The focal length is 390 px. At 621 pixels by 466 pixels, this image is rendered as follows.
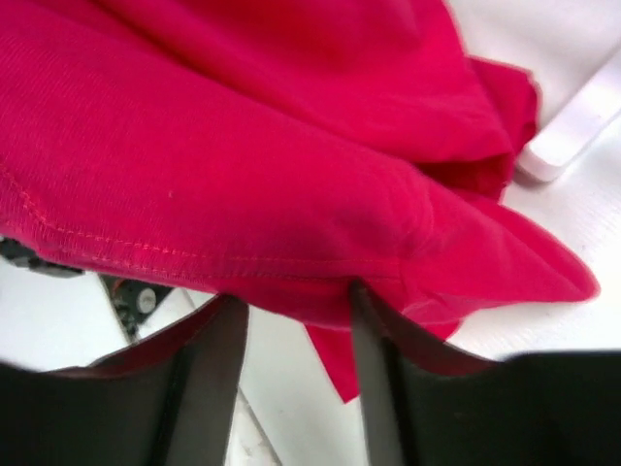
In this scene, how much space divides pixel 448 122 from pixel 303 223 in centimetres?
14.8

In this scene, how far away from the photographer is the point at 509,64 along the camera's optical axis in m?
0.316

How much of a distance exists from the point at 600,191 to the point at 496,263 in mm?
127

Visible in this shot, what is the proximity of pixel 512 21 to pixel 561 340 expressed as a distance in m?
0.261

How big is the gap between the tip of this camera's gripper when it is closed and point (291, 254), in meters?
0.022

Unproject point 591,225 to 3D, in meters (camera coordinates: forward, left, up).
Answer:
(0.267, -0.196, 0.007)

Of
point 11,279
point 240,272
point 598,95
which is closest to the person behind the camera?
point 240,272

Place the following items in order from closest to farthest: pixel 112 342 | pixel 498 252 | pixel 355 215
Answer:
pixel 355 215, pixel 498 252, pixel 112 342

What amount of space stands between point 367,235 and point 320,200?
2.5 centimetres

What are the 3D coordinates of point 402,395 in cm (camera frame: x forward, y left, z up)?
(6.1, -1.4, -2.5)

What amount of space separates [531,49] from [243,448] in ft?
1.430

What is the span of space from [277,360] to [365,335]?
0.286m

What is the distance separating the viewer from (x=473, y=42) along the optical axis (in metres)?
0.337

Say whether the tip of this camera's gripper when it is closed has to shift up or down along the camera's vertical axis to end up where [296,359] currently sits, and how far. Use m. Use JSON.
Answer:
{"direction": "down", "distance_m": 0.097}

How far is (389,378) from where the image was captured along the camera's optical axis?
71 mm

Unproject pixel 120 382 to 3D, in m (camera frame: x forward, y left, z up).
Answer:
(0.052, 0.026, -0.020)

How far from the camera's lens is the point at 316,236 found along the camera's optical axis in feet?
0.444

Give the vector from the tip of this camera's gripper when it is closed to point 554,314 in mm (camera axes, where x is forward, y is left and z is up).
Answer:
(118, -176, -36)

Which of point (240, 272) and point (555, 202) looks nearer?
point (240, 272)

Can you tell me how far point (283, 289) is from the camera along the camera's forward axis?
0.134m

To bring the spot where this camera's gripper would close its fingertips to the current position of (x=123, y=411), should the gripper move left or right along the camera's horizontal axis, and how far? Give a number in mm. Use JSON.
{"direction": "left", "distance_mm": 21}

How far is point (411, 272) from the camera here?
0.172 m

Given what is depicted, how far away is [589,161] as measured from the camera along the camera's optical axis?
0.901ft

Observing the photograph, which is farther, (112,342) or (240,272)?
(112,342)

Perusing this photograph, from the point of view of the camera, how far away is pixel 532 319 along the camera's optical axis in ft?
0.896

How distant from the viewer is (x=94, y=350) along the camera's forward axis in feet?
1.683

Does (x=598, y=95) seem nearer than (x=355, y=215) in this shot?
No
